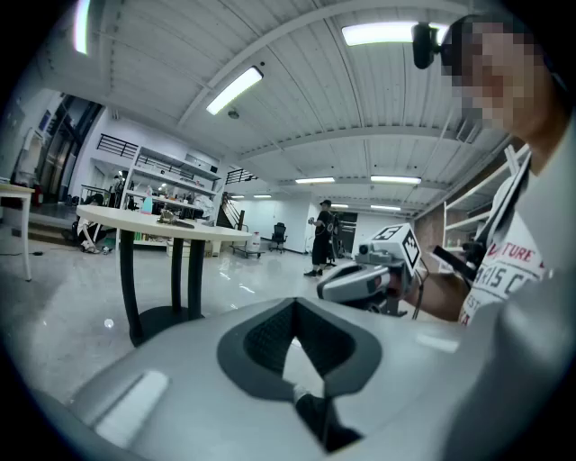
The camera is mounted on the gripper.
Operator: how far is point 356,151 from point 366,168 in real life
Measure in metres. Round it. Leave out the unit.
Robot: 0.8
Operator: Pick the nearer of point 341,207 and point 253,162.
Robot: point 253,162
Operator: what depth is point 284,129 at
Measure in metres. Round it. Leave out the unit.
Robot: 2.3
Operator: Distance between point 341,207 and point 256,194 please
Measure in metres. Round it. Leave out the unit.
Robot: 3.3
Operator: nearer the camera? point 256,194 or point 356,151
Robot: point 356,151
Operator: Find the distance between point 366,168 and the camera. Measure in metres. Round it. Leave out the unit.
Robot: 3.0
